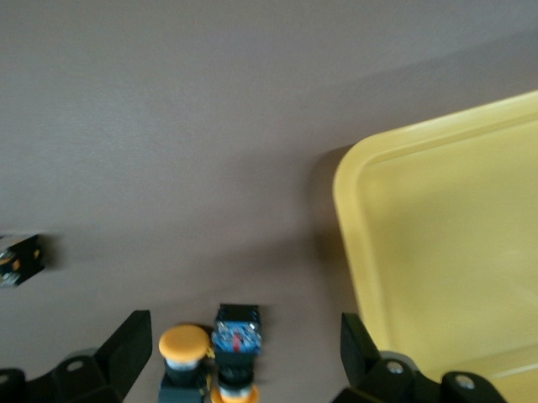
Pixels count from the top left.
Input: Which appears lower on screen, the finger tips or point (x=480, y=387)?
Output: Point (x=480, y=387) is lower in the image.
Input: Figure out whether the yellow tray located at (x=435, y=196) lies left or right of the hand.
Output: The answer is right.
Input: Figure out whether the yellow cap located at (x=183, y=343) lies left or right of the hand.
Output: The answer is left.
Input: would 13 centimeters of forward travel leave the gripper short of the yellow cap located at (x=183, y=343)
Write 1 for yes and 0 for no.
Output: 0
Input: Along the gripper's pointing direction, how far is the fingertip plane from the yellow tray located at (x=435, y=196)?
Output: Approx. 0.098 meters.
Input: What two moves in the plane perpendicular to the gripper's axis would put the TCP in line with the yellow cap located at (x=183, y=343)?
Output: It's 0.057 meters to the left and 0.061 meters down.
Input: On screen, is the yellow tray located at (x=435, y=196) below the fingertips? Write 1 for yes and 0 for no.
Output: 0.
